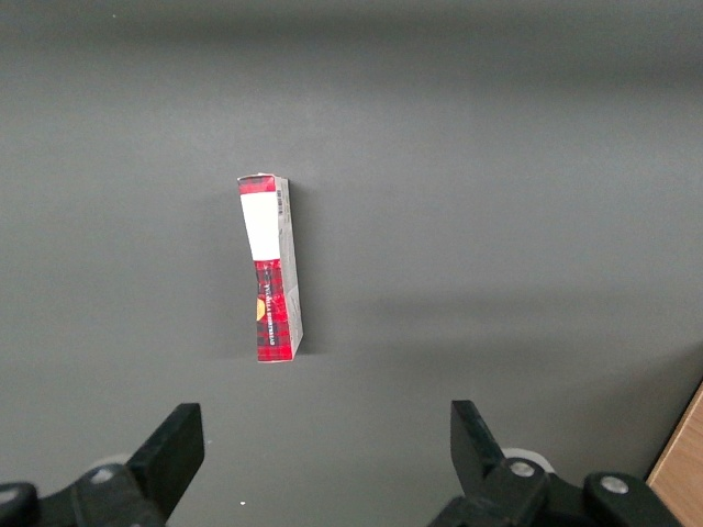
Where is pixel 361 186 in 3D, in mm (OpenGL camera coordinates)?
(9, 101, -517)

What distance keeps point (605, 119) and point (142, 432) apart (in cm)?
73.5

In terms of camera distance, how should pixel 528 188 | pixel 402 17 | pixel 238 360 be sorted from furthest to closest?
pixel 238 360 > pixel 528 188 > pixel 402 17

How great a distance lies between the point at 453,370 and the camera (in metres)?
0.567

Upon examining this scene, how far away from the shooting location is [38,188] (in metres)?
0.518

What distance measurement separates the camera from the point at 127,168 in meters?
0.512

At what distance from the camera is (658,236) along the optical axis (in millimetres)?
529

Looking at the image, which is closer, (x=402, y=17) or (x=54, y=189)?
(x=402, y=17)

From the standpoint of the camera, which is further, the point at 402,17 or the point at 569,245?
the point at 569,245

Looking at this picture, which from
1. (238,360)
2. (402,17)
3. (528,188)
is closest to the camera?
(402,17)

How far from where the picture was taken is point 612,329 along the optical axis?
0.553m

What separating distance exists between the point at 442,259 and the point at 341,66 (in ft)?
0.851

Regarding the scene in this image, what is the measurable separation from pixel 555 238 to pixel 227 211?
0.407m

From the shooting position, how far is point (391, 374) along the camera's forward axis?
0.569m

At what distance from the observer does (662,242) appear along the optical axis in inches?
20.89

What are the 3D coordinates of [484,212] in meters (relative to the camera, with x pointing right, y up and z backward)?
(0.160, 0.070, -0.523)

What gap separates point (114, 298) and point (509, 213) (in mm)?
510

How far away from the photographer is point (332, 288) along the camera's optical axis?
543mm

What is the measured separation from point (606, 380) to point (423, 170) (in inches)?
14.72

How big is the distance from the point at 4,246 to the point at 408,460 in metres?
0.574

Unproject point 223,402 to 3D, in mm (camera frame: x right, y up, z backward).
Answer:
(-177, -180, -575)

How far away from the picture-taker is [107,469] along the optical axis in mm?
100

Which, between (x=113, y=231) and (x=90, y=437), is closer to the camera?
(x=113, y=231)
